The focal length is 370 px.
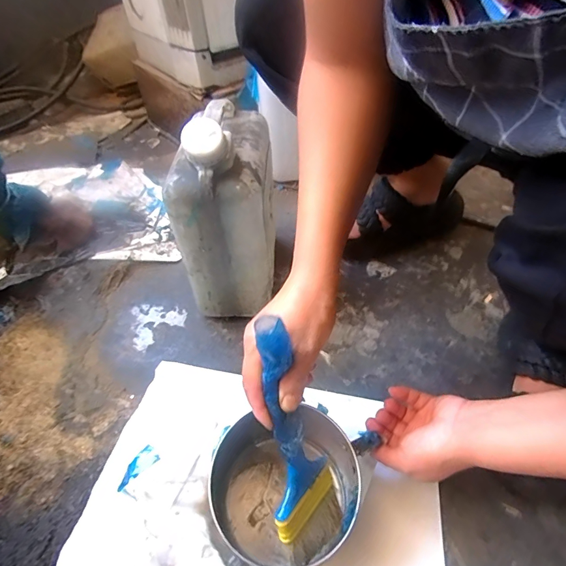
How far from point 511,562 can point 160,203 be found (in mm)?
740

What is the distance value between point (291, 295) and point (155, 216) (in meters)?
0.479

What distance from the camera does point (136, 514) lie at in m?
0.386

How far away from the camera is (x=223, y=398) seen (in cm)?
48.4

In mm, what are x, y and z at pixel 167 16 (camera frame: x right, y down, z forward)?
(-216, -502, 685)

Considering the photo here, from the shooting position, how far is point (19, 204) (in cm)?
60.2

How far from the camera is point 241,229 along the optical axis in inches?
16.95

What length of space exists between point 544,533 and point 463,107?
437 mm

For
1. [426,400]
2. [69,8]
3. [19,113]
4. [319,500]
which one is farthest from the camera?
[69,8]

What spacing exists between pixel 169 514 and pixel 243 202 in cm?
33.5

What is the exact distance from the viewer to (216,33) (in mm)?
683

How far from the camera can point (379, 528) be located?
1.291 feet

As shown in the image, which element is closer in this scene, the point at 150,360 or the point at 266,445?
the point at 266,445

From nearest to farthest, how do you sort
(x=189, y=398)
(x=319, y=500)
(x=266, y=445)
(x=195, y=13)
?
(x=319, y=500) < (x=266, y=445) < (x=189, y=398) < (x=195, y=13)

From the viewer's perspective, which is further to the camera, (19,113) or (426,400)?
(19,113)

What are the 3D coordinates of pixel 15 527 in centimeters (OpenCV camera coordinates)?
(-26.5, 24.3, 38.5)

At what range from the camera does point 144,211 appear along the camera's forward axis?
72.1 cm

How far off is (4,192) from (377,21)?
0.574 m

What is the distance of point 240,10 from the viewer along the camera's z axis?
38.5 centimetres

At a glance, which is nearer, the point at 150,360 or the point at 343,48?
the point at 343,48

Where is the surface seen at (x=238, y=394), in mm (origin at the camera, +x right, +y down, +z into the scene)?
(-56, 144, 488)

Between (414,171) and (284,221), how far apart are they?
268 mm

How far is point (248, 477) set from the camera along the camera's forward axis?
418mm
